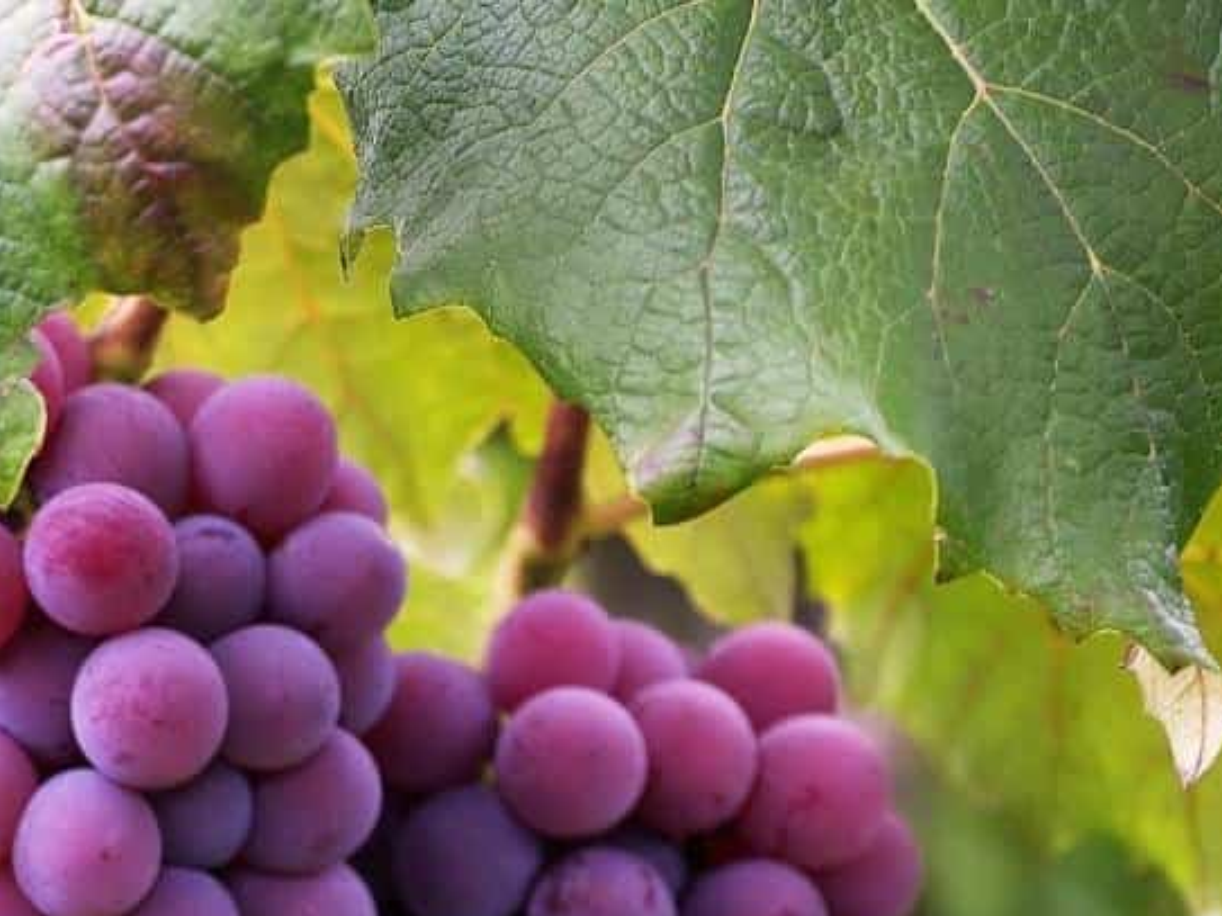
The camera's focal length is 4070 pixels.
> Edge to edge, how wide is the single grape at <570, 764>?
The real width of the single grape at <570, 764> is roughly 2.0 centimeters.
> what depth is the single grape at <570, 764> at
The distance between the lens and the single grape at <570, 764> is 54.6 centimeters.
